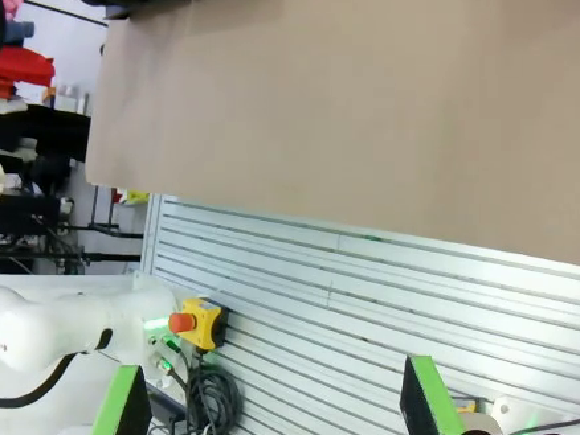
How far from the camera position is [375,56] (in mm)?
562

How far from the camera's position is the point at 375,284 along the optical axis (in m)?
0.697

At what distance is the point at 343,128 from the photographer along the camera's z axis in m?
0.587

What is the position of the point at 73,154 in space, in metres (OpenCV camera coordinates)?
(-0.971, -0.292, 2.013)

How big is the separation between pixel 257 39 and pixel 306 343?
0.486m

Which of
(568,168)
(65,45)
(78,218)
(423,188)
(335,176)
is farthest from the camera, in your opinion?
(65,45)

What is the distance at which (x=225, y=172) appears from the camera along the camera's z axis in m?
0.714

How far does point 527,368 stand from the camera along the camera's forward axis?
0.542 m

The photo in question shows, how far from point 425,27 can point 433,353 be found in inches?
16.75

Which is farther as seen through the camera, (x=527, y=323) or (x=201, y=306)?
(x=201, y=306)

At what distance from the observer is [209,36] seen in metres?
0.761

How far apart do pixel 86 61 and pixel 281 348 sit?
2910mm

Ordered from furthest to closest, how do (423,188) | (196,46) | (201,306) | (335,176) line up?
(201,306), (196,46), (335,176), (423,188)

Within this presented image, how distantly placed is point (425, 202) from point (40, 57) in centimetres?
184.0

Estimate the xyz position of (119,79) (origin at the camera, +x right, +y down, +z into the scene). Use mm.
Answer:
(-353, -290, 939)

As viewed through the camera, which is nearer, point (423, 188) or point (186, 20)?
point (423, 188)

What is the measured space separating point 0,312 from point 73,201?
245.9cm

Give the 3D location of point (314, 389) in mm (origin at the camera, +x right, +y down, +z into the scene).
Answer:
(42, 280, 753)

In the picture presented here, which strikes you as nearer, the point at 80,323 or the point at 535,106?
the point at 535,106

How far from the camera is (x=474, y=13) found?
18.90 inches

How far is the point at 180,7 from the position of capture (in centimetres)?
82.4

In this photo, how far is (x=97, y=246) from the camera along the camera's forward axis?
271.0cm

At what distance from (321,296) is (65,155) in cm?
167.2
